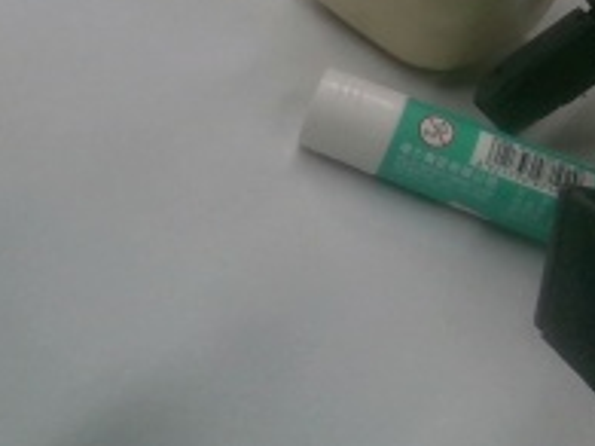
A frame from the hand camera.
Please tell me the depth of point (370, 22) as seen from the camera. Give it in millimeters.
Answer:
246 mm
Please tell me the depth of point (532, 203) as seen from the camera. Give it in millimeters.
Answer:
195 mm
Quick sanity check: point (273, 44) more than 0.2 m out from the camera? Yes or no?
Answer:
yes
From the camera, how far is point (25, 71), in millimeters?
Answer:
204 mm
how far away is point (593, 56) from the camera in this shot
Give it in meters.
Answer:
0.203 m
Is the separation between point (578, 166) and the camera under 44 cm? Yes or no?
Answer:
yes
